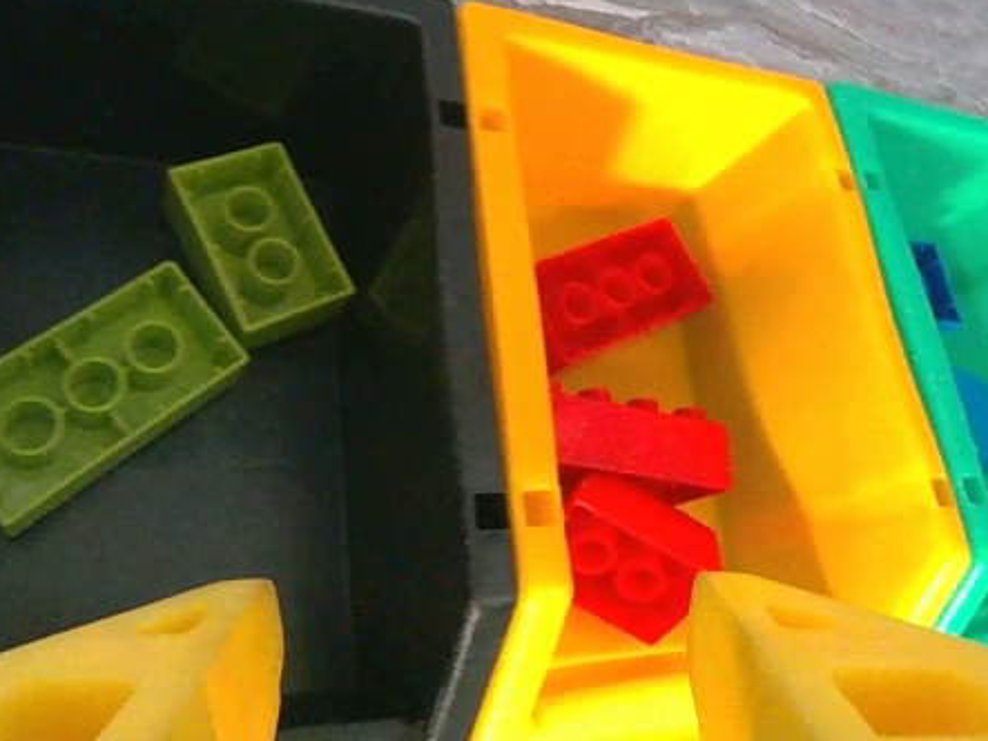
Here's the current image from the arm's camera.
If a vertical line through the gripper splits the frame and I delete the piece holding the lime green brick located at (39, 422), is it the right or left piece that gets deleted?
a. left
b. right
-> a
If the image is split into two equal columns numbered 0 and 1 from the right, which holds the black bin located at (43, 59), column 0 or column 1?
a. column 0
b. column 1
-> b
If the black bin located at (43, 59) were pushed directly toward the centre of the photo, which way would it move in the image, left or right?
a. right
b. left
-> a
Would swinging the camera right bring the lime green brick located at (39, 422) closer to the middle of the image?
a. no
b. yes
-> a
